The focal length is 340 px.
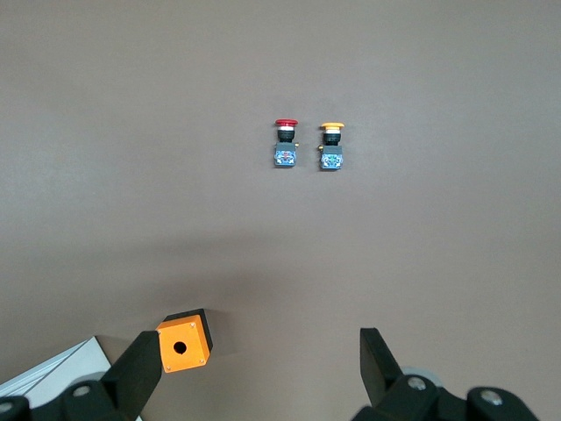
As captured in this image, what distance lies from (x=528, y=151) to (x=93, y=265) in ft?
2.64

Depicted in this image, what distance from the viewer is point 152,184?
1.973 feet

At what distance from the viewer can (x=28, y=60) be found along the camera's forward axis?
582 millimetres

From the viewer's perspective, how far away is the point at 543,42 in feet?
1.88

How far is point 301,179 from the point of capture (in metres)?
0.60

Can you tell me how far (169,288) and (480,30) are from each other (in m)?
0.71

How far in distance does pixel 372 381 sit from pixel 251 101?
0.53m

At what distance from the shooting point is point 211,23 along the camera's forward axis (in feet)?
1.88

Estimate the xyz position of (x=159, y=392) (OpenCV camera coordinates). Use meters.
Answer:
(-0.234, 0.342, 0.637)

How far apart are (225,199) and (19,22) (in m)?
0.46

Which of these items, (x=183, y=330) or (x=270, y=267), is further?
(x=270, y=267)

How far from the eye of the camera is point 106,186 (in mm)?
602

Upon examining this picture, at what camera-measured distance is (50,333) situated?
0.63m

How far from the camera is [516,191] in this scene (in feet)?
1.97

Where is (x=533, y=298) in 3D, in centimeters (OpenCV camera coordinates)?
(46.1, 16.0, 61.8)

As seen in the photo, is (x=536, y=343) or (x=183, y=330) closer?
(x=183, y=330)
